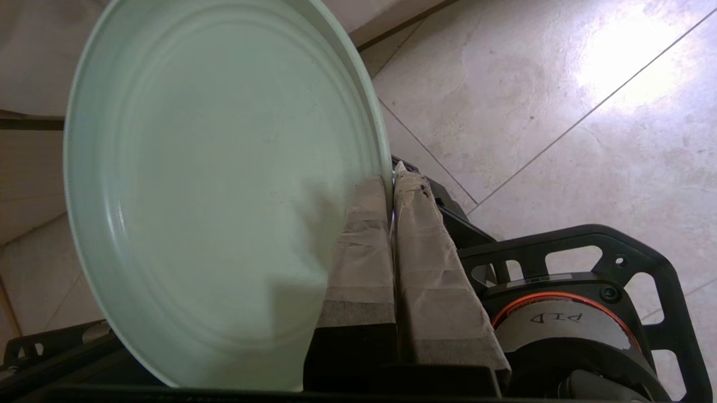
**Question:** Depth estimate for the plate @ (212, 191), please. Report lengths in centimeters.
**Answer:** Somewhere near 21.4 cm.

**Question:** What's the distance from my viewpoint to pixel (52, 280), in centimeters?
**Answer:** I'd say 129.8 cm.

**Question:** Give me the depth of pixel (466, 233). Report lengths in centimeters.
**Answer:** Pixel (466, 233) sits about 50.9 cm away.

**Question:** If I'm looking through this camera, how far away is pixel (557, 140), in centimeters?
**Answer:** 62.9 cm, roughly.

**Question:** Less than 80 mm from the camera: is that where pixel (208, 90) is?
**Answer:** Nope

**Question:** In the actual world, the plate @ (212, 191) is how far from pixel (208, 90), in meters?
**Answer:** 0.057 m or so.

